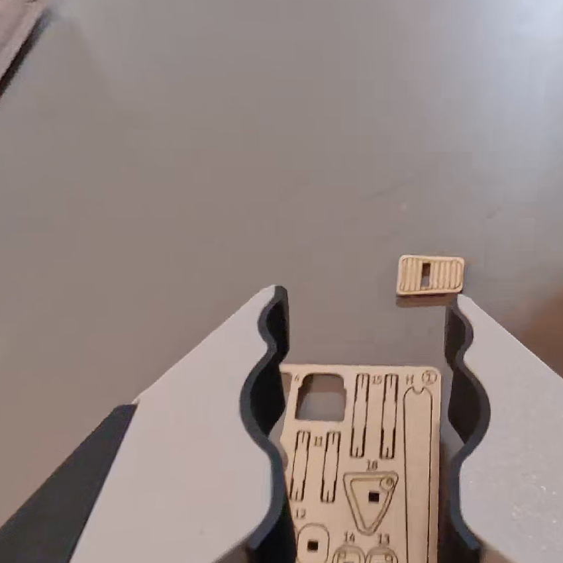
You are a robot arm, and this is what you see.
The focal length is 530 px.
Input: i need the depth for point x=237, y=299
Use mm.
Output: 208 millimeters.
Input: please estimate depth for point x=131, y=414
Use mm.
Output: 95 millimeters.
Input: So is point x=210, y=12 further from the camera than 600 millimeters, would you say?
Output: No.
